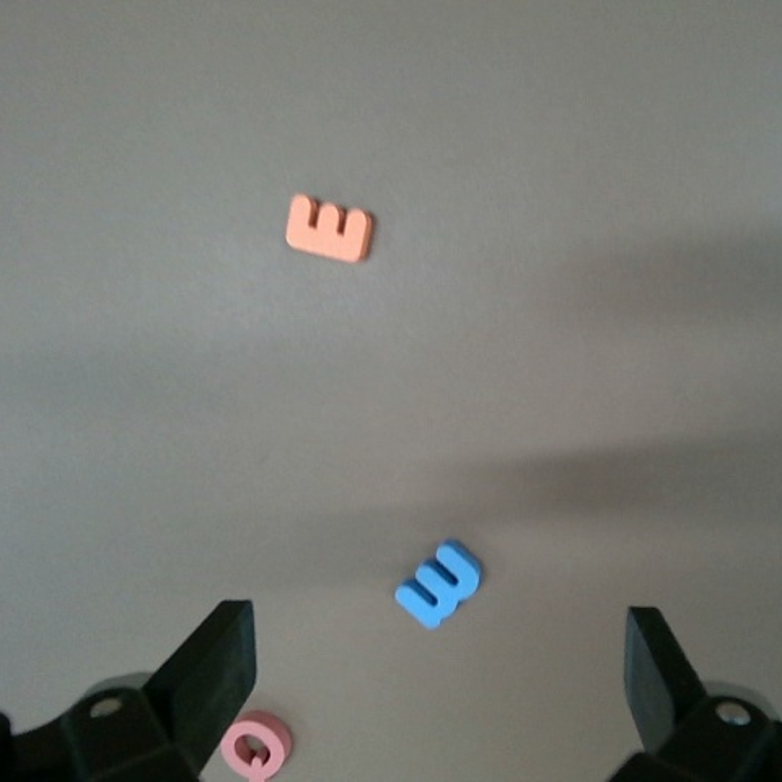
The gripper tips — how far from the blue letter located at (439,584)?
About 112 mm straight-line.
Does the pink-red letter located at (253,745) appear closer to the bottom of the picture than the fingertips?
Yes.
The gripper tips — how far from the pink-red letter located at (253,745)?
About 212 mm straight-line.
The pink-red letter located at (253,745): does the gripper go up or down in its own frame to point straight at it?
Move the gripper down.
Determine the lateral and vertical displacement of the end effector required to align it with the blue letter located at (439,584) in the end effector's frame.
Go 8 mm to the left and 28 mm down.
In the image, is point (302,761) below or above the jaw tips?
Point (302,761) appears below the jaw tips in the image.
